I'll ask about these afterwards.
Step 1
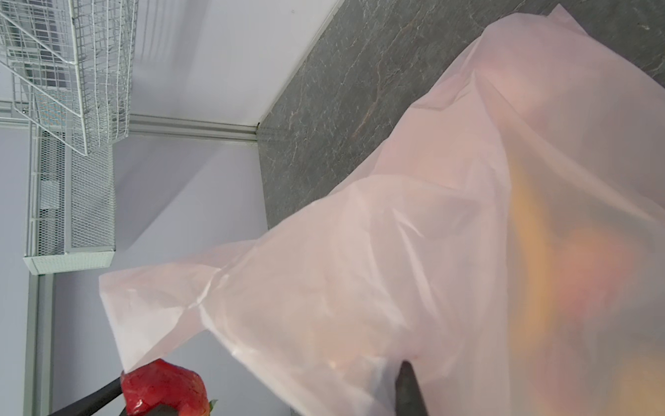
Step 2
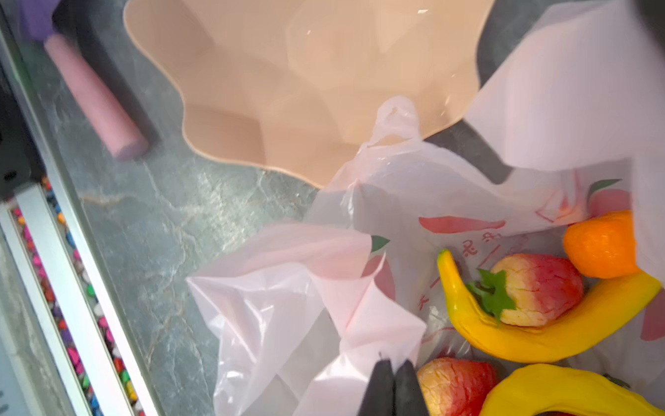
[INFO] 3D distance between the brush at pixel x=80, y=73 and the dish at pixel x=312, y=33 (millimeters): 183
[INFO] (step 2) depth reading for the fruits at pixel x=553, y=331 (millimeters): 217
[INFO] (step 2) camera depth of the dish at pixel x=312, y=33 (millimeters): 286
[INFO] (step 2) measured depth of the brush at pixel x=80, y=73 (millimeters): 293
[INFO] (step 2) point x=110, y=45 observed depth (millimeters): 316
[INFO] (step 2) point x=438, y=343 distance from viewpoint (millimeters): 258
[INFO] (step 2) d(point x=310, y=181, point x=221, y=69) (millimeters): 113
